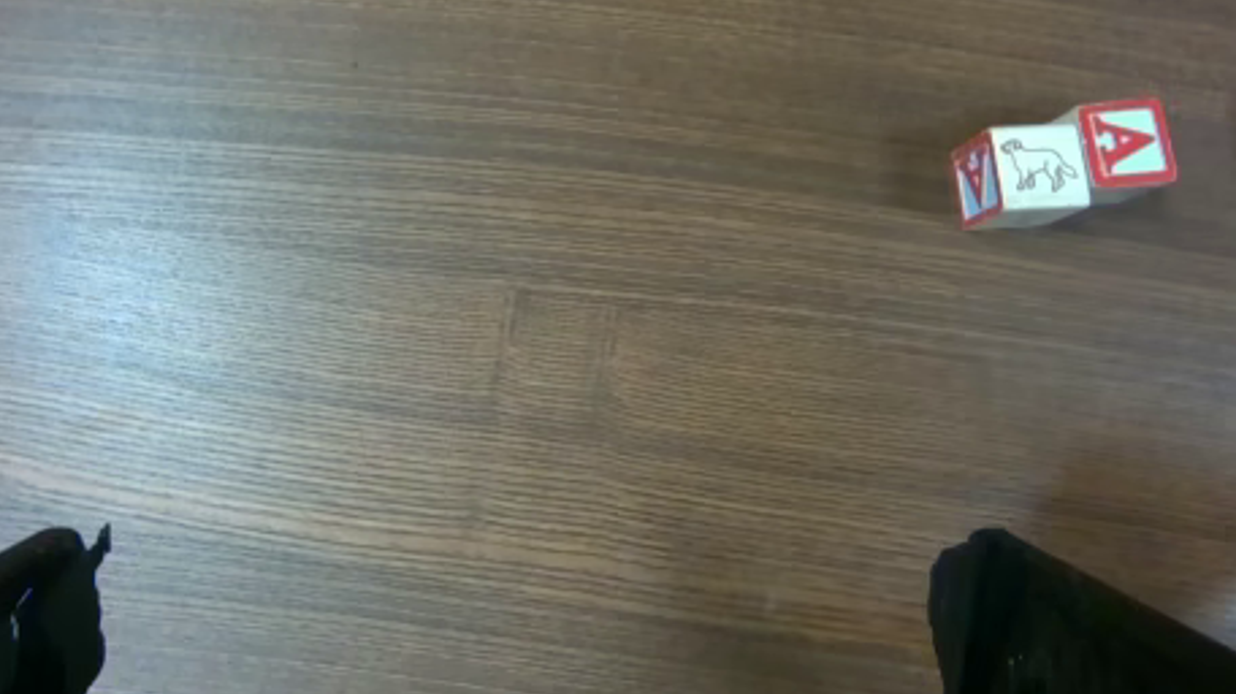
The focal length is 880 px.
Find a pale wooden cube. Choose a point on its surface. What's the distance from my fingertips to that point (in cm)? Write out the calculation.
Where the fingertips would meet: pixel (526, 576), depth: about 9.5 cm
Pale wooden cube: pixel (1023, 185), depth: about 28.9 cm
Ahead = object depth - fingertip depth = 28.9 - 9.5 = 19.4 cm
Right of the fingertips: about 16.2 cm
Down from the fingertips: about -6.0 cm
Distance = sqrt(ahead^2 + right^2 + down^2) = sqrt(19.4^2 + 16.2^2 + (-6.0)^2) = 26.0 cm
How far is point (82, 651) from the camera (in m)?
0.092
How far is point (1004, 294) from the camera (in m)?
0.312
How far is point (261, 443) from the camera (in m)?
0.302
